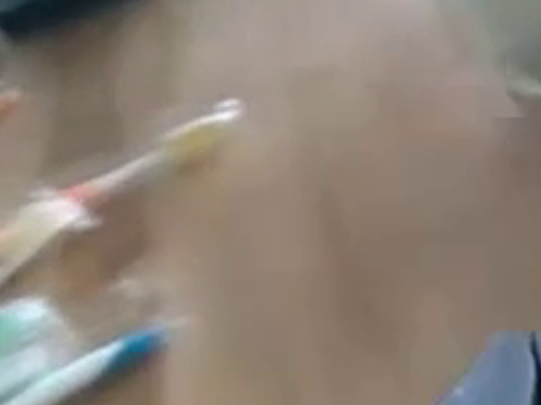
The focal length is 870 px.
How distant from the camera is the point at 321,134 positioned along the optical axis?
36.7cm

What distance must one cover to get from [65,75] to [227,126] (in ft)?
0.498

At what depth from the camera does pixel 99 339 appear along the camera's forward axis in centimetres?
32.4

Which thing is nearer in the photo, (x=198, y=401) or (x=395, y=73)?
(x=198, y=401)

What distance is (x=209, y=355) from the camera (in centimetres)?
29.4

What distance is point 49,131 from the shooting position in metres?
0.467

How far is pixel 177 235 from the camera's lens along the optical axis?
354 mm

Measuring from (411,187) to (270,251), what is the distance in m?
0.056

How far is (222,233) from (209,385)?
0.075 metres

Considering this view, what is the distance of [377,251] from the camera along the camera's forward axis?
0.978ft

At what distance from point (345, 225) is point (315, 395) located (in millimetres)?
74

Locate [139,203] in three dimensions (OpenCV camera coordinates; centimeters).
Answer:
(-5.2, 0.1, 38.1)

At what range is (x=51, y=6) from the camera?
582 millimetres

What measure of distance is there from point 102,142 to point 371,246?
18.1 centimetres

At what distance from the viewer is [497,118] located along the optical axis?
325mm

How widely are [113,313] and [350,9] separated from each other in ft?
0.653

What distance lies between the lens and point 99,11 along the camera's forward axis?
56.7cm

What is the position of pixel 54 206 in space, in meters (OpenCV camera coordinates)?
(-0.085, 0.002, 0.381)

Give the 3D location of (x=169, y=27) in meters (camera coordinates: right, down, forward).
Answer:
(-0.053, -0.098, 0.508)
